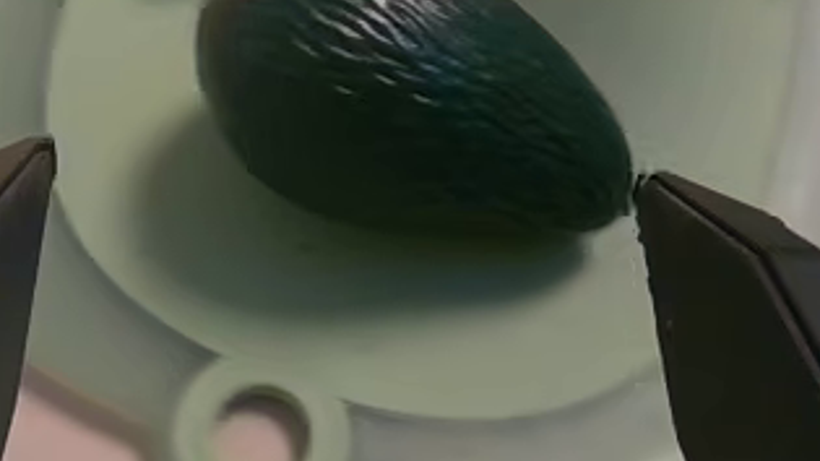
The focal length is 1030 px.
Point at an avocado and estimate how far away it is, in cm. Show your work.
Position in the image: (378, 82)
Opposite edges: (199, 61), (612, 113)
Size in pixels = √((612 − 199)² + (113 − 61)²) = 416 px
Actual size ≈ 8.2 cm
Distance = focal length × actual size ÷ size in pixels = 1030 × 8.2 ÷ 416 = 20.3 cm
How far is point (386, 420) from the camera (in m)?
0.203
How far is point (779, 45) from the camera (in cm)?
24.9
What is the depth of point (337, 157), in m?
0.192
